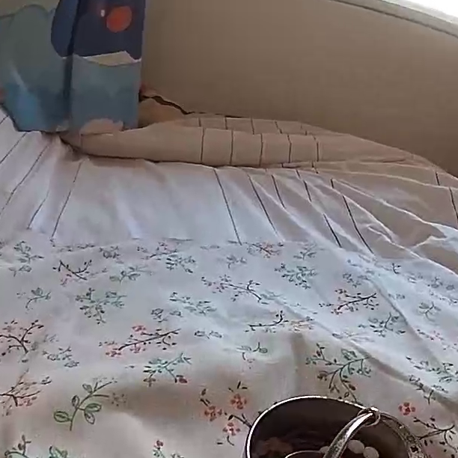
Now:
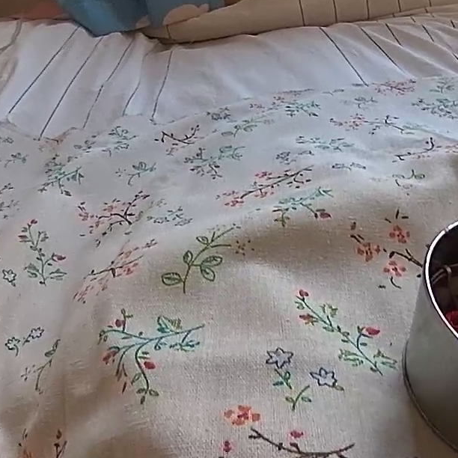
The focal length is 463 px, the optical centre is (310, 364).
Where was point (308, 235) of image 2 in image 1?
[168, 396]
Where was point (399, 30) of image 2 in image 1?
[282, 184]
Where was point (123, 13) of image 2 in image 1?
[48, 111]
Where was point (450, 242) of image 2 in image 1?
[272, 418]
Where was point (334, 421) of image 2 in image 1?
out of view
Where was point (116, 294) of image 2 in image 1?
[18, 421]
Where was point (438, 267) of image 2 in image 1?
[261, 437]
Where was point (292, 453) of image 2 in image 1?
out of view
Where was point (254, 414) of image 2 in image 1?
out of view
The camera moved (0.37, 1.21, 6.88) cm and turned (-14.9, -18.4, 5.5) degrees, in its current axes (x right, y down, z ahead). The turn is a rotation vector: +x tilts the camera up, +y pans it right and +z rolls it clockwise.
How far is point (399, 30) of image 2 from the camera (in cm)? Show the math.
Same point in image 1: (282, 184)
Lens distortion: too large to triangulate
Depth by eye: about 53.8 cm
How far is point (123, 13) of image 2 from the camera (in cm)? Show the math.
Same point in image 1: (48, 111)
Lens distortion: too large to triangulate
Depth by eye: about 57.9 cm
